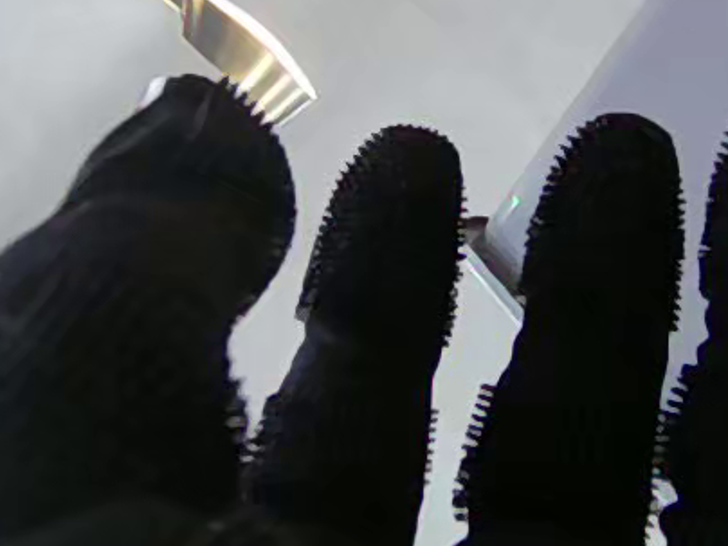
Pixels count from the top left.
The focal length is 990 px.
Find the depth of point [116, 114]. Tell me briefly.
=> 99.5 cm from the camera.
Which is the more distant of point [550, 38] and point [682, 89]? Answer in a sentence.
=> My answer is point [550, 38].
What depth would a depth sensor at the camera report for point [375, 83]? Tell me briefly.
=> 78.6 cm, roughly.
